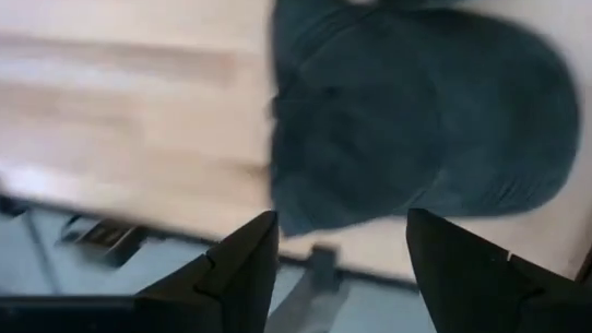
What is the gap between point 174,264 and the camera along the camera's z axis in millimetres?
413

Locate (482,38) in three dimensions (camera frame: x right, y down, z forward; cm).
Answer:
(11.3, -7.8, 20.9)

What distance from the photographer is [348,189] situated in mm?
260

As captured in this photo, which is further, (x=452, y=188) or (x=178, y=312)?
(x=452, y=188)

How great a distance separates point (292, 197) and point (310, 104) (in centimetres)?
8.1

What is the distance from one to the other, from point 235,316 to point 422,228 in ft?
0.174

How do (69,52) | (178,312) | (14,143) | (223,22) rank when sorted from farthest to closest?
(14,143) > (69,52) > (223,22) > (178,312)

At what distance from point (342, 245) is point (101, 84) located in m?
0.266

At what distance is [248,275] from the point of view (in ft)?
0.239

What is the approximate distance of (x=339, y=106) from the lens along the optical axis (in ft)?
0.787

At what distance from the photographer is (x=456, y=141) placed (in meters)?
0.222

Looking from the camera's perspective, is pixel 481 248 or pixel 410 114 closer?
pixel 481 248

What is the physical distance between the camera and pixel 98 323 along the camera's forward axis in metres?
0.037

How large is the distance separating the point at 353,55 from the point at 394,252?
189mm

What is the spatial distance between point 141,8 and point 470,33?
0.793 feet

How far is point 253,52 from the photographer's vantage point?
0.272m

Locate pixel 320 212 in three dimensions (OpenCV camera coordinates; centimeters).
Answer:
(2.0, 3.6, 28.0)

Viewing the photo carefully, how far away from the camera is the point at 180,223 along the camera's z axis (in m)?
0.380

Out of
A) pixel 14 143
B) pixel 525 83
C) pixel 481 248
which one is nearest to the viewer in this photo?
pixel 481 248

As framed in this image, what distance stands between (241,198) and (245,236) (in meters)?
0.261

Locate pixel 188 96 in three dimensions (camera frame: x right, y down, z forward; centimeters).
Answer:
(-9.2, -6.0, 30.6)

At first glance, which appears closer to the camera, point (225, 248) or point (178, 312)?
point (178, 312)

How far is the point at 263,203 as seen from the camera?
13.32 inches
